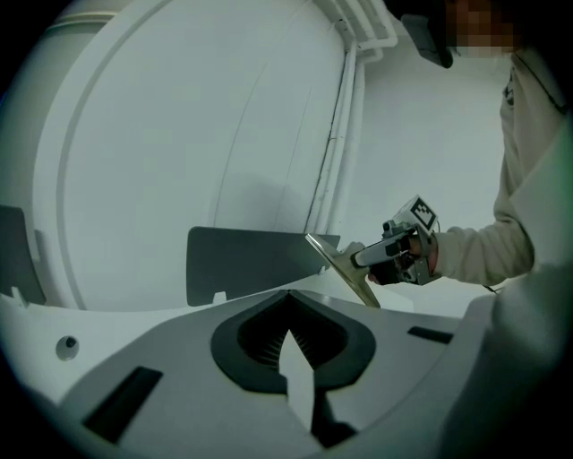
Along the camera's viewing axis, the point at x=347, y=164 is 76.9 cm out.
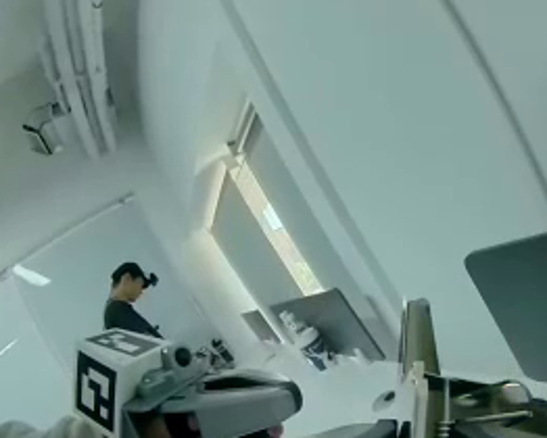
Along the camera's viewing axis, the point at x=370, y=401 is 67.1 cm out.
